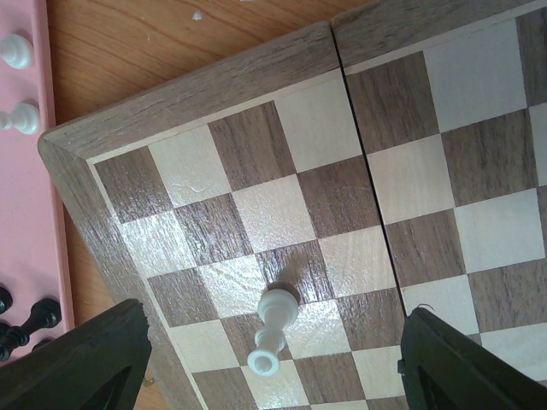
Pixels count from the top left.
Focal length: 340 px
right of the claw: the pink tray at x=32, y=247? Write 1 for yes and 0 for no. 0
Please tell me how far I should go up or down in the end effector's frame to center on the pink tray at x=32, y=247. 40 millimeters down
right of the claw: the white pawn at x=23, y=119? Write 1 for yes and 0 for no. 0
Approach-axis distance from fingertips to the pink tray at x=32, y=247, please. around 98 millimeters
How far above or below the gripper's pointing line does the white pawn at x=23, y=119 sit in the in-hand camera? 38 millimeters up
